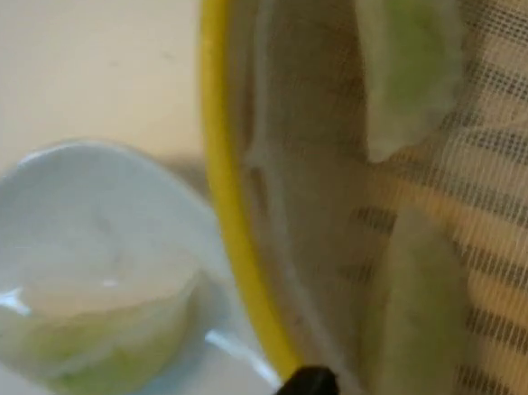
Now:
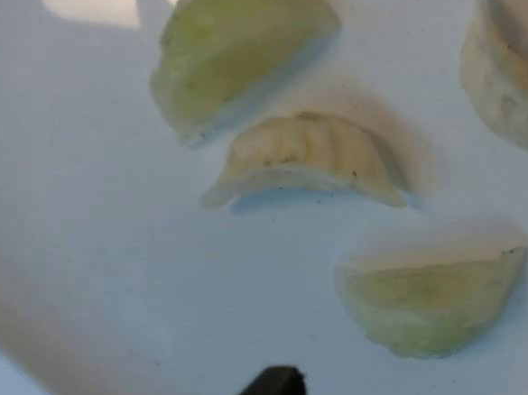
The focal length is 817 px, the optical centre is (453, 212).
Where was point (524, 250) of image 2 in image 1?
out of view
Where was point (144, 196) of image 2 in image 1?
out of view
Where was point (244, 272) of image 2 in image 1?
out of view
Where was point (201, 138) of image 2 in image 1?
out of view
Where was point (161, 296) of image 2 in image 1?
out of view
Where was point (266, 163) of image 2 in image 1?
out of view
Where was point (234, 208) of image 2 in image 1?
out of view
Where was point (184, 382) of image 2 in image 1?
out of view
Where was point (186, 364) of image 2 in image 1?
out of view
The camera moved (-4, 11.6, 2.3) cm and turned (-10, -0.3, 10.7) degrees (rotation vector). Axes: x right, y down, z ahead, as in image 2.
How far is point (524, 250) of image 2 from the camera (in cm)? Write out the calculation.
Same point in image 1: out of view, so can't triangulate
Depth ≈ 23.4 cm
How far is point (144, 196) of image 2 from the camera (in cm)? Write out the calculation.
Same point in image 1: out of view, so can't triangulate
Depth ≈ 23.9 cm
